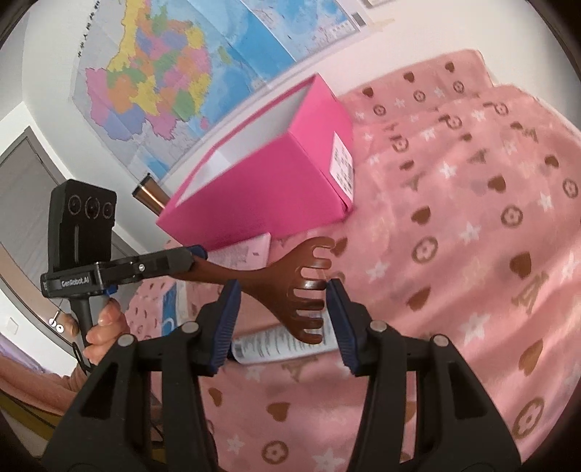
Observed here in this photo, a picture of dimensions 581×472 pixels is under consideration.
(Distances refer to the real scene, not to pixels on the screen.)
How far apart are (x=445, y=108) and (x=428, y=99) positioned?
6.4cm

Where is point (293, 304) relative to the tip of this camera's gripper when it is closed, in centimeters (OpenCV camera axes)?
(0.5, 0.6, -0.9)

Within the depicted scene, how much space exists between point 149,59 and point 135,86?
11.1 cm

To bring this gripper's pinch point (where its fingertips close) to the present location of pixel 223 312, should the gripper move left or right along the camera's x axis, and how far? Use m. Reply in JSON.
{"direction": "left", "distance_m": 0.026}

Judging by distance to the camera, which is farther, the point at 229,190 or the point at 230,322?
the point at 229,190

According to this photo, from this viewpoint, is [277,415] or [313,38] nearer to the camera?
[277,415]

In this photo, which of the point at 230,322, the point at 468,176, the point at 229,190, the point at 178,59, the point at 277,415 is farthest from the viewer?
the point at 178,59

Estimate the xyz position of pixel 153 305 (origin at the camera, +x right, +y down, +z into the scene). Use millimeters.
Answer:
(-264, 158, 385)

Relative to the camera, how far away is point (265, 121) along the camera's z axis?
1.306 ft

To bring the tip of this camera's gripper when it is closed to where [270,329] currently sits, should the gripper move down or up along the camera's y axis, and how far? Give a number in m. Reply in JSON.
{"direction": "down", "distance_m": 0.042}

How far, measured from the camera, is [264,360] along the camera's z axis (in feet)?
0.484

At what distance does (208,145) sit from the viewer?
21.05 inches

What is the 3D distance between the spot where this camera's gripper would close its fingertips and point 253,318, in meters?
0.066

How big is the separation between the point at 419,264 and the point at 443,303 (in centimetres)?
3.6

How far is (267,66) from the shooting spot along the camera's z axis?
0.342m

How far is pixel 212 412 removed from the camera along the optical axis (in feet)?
0.465

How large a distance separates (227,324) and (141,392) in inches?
1.91

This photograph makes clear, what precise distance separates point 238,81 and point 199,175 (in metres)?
0.214

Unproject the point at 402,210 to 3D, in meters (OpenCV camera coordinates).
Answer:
(0.104, -0.016, 0.173)

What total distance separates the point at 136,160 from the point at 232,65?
0.553m

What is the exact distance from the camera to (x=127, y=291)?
1238 millimetres

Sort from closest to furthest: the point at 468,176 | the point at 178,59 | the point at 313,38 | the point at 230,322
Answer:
the point at 230,322, the point at 468,176, the point at 313,38, the point at 178,59

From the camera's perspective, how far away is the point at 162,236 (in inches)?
44.25

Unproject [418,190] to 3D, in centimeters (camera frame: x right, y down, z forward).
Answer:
(12.2, -3.3, 17.2)

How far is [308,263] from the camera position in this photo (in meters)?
0.131

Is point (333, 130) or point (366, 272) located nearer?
point (366, 272)

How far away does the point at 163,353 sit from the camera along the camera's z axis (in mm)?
60
